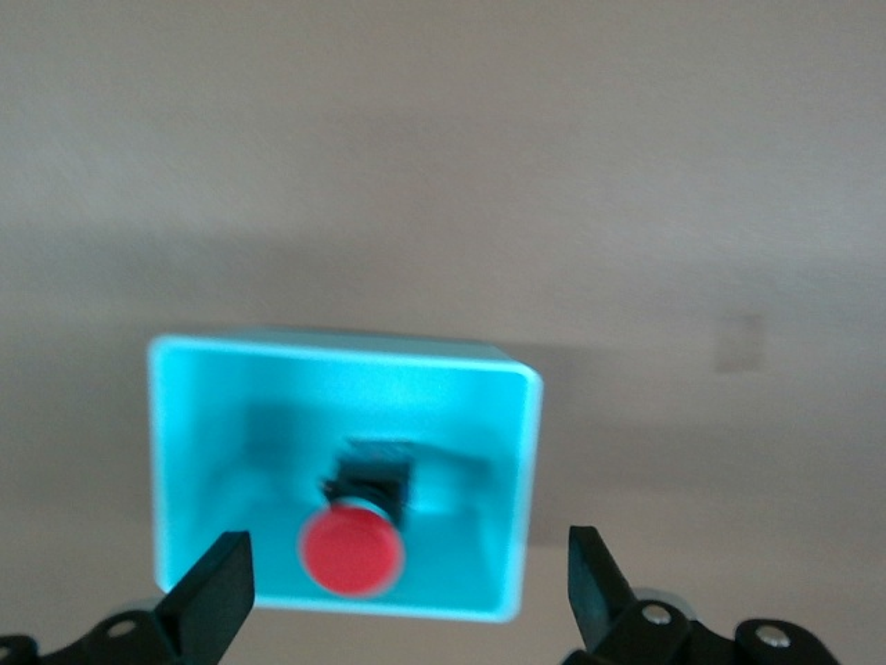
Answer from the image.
What is the camera-relative position of the red button, in millimetres, with the axes x right, y down, z forward?
Answer:
[-36, 80, 205]
